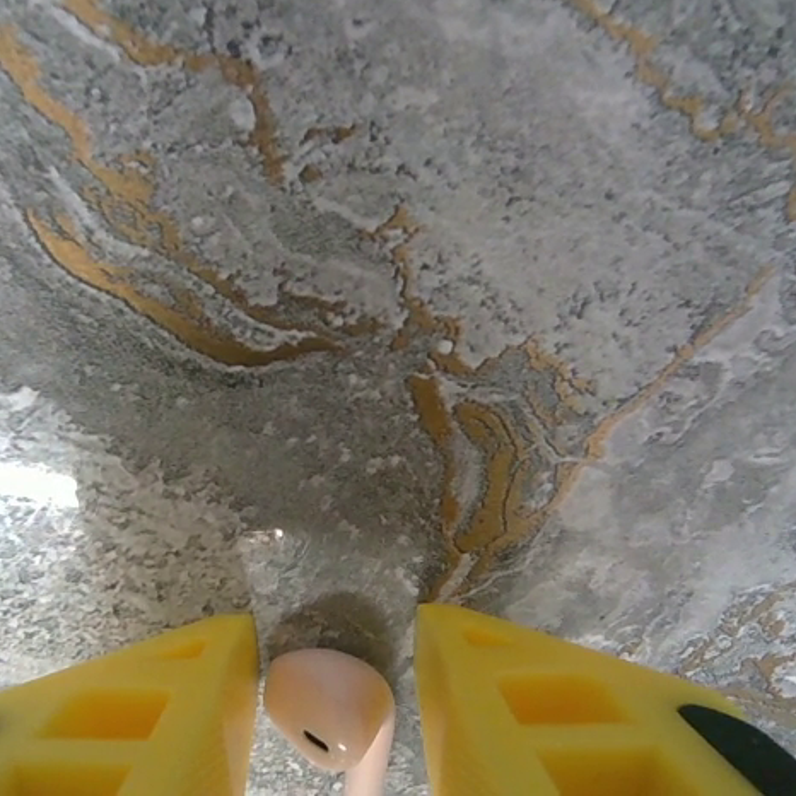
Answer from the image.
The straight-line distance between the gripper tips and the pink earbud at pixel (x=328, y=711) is 0.010 meters.
